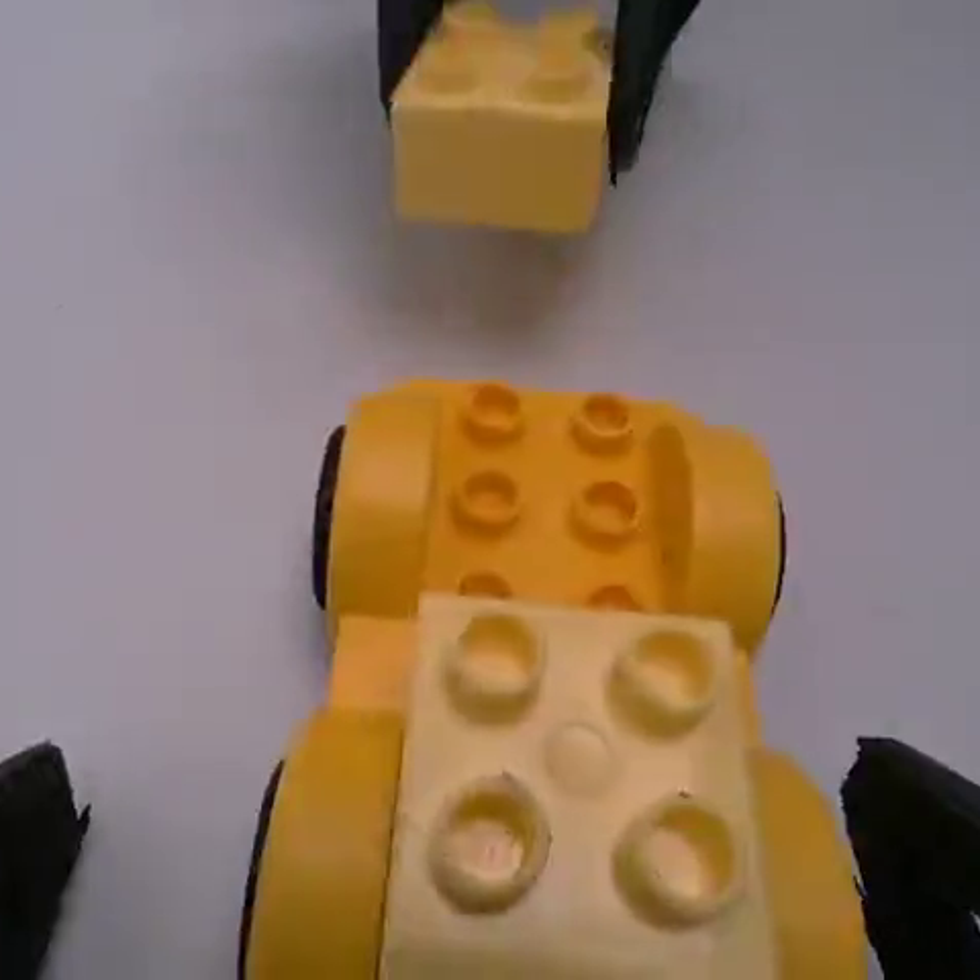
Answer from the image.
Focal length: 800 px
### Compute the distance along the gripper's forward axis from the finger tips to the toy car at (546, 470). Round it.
Still 4 cm.

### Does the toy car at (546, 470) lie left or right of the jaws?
Confirmed: right.

